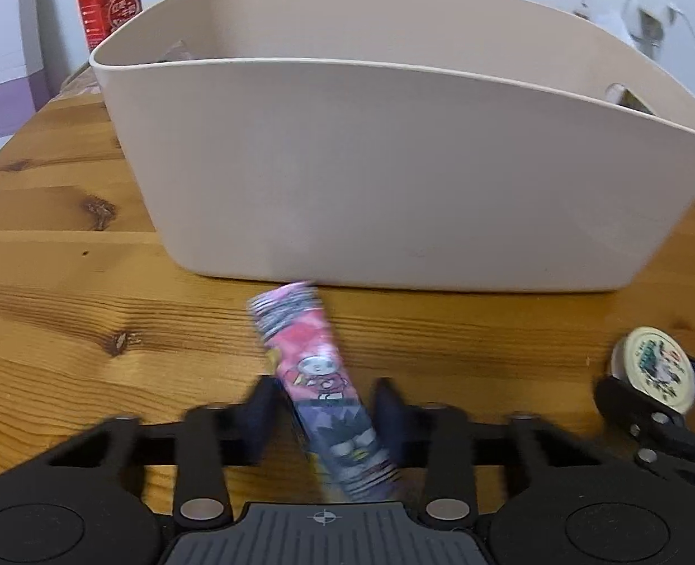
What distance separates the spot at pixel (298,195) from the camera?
0.147 m

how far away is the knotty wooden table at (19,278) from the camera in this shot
0.199 m

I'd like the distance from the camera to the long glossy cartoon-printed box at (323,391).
0.136 m

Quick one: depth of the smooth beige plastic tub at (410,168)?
0.135 m

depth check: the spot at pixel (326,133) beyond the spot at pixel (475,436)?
yes

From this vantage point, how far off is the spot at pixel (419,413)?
0.105 m

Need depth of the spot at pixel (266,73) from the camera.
0.106 m

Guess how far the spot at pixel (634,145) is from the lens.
0.119 m

